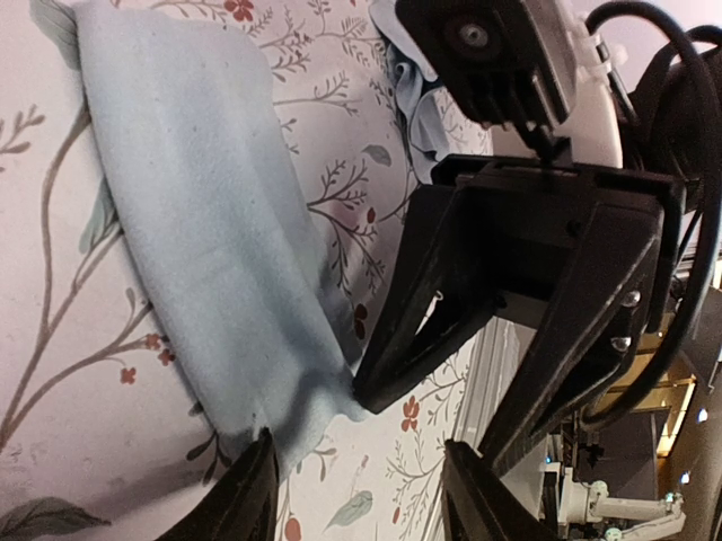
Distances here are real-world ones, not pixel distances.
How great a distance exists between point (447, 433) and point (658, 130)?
0.636 feet

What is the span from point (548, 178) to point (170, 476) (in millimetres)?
140

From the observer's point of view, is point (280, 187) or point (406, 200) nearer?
point (280, 187)

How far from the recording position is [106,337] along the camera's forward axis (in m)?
0.067

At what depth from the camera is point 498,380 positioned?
1.014ft

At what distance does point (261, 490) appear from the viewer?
0.079m

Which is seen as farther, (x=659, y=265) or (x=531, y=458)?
(x=531, y=458)

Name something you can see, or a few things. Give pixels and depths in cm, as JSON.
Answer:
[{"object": "cloth", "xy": [193, 202], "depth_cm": 8.9}]

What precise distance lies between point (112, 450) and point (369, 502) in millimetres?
107

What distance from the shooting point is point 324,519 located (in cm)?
11.2

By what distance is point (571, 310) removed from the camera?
0.087 m

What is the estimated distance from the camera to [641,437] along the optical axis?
2.794 meters

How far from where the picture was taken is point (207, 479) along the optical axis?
8.0cm

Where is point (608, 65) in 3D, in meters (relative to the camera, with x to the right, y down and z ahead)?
(0.073, -0.058, 0.085)

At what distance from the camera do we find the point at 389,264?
0.566 ft

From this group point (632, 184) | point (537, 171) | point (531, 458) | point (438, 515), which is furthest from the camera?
point (531, 458)

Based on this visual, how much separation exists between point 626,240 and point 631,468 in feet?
13.416

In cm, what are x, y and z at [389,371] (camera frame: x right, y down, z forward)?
(1.0, 3.4, 12.0)
